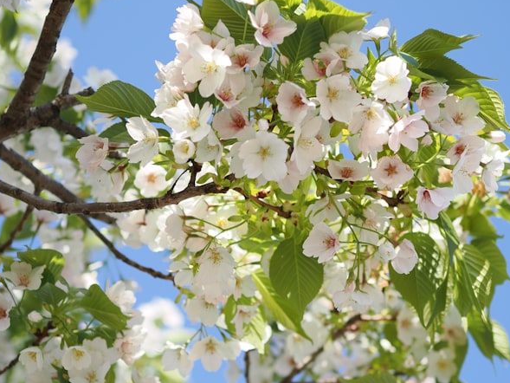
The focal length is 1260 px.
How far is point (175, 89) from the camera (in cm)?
84.3
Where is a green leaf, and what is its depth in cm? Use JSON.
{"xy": [422, 277], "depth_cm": 95.4}
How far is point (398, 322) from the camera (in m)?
1.365
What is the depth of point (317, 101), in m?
0.825
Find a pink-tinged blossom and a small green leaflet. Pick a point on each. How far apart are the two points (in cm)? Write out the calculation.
Pink-tinged blossom: pixel (206, 67), depth ≈ 82.0 cm
Small green leaflet: pixel (120, 100), depth ≈ 87.9 cm
Difference in the image plane ≈ 6.4 cm
Depth difference = 87.9 - 82.0 = 5.9 cm
Total distance = √(difference in the image plane² + depth difference²) = √(6.4² + 5.9²) = 8.7 cm
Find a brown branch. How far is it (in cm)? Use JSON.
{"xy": [87, 206], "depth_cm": 92.6}
